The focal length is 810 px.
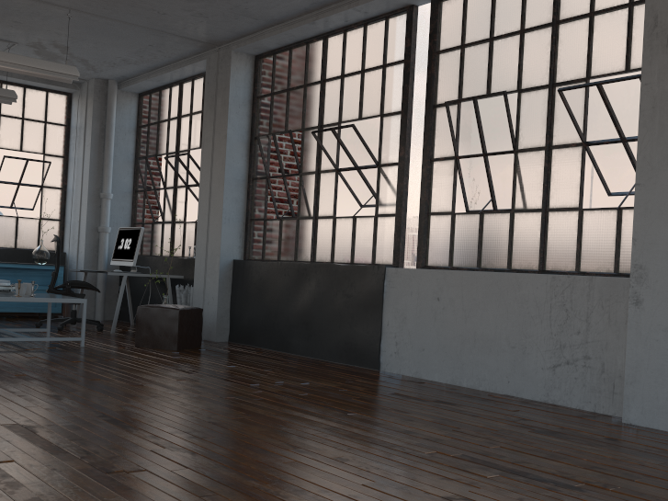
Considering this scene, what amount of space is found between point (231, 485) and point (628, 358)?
287 cm

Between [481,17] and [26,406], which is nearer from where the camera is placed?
[26,406]

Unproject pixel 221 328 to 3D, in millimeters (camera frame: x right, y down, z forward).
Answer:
(-1219, 852, 8899)

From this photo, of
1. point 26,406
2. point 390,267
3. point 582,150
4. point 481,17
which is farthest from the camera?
point 390,267

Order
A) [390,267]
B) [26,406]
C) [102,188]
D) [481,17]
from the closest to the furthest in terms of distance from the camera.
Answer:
[26,406]
[481,17]
[390,267]
[102,188]

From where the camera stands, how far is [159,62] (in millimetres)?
10097

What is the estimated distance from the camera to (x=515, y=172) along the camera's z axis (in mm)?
6087

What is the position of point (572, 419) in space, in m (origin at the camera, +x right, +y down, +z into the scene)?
(1.46, 1.03, 4.90)

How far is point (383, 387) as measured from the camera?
5.91 meters

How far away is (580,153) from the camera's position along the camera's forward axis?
18.5ft

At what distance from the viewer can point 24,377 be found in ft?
18.0

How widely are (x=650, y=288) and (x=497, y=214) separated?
1624mm

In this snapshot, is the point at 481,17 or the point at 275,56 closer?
the point at 481,17

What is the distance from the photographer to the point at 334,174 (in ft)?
25.9

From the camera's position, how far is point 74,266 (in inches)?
447

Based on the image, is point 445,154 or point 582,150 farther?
point 445,154

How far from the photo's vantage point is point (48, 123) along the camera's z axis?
1163 cm

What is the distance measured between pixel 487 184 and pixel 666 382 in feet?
7.52

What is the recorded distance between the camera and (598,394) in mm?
5226

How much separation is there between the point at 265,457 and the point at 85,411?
1.35 metres

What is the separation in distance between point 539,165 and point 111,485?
159 inches

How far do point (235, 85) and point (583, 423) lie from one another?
18.6 ft

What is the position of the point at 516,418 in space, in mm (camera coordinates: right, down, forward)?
(1098, 1009, 4830)
